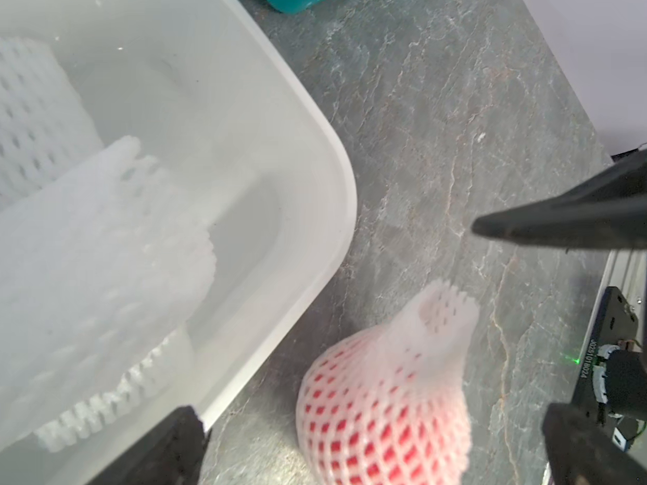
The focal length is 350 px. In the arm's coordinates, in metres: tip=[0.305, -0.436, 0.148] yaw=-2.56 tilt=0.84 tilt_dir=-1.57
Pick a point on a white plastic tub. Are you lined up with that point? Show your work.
White plastic tub: pixel (172, 64)
Where the gripper would land if lowered vertically: (250, 363)
Offset right in the image ≈ -0.055 m
Offset up in the image ≈ 0.151 m
Image right, in the arm's axes = (cos(yaw), sin(yaw)) = (cos(-2.56), sin(-2.56)) = (-0.836, -0.549)
Image up, in the arm's axes = (-sin(yaw), cos(yaw)) = (0.549, -0.836)
Move = offset right * image right + offset up * image up = -0.055 * (-0.836, -0.549) + 0.151 * (0.549, -0.836) = (0.129, -0.096) m
Goal = tip + move = (0.305, -0.436) + (0.129, -0.096) = (0.434, -0.532) m
Distance to move = sqrt(0.129^2 + (-0.096)^2) = 0.161 m
Lined up (within 0.02 m)? 0.161 >= 0.02, so no
